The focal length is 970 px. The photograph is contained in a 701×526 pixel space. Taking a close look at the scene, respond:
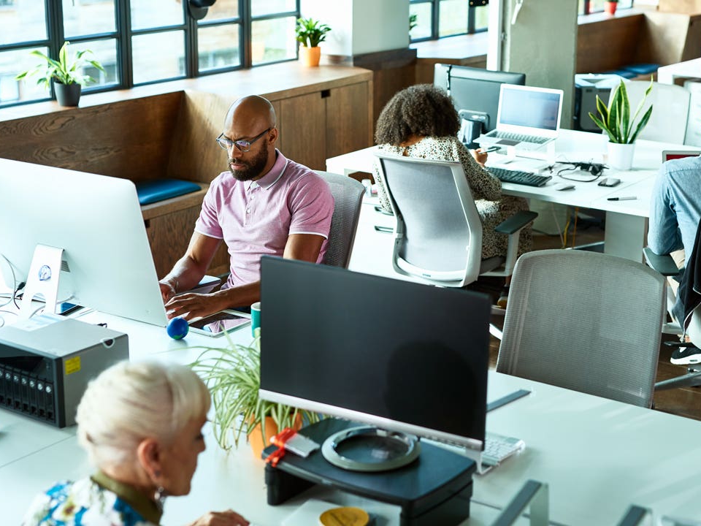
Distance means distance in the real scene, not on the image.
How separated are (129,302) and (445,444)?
102 cm

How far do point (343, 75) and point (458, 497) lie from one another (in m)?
4.89

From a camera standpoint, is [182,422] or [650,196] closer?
[182,422]

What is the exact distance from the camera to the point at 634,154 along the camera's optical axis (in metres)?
4.88

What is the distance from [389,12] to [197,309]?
480cm

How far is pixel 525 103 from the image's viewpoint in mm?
5056

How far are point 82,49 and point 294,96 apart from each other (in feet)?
4.13

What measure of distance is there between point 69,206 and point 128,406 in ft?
3.85

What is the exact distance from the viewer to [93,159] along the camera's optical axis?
5.37m

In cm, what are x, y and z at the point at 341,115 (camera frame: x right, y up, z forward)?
(-6, 97, 639)

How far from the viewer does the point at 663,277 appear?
256 cm

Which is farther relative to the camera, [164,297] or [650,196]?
[650,196]

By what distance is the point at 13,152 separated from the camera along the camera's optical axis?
196 inches

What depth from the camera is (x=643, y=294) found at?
254 cm

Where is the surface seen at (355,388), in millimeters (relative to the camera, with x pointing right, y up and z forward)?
(10, -247, 1913)

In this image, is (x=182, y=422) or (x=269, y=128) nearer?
(x=182, y=422)

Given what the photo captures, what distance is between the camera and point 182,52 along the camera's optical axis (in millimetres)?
6293

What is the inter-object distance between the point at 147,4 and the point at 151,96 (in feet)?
2.48

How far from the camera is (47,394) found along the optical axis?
7.34 feet

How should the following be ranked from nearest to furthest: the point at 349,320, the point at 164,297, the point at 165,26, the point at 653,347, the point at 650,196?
the point at 349,320 → the point at 653,347 → the point at 164,297 → the point at 650,196 → the point at 165,26

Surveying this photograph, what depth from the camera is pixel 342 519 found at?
183 centimetres

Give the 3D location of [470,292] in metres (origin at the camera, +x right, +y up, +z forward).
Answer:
(0.22, -0.05, 1.74)

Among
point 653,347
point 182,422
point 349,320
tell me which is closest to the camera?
point 182,422
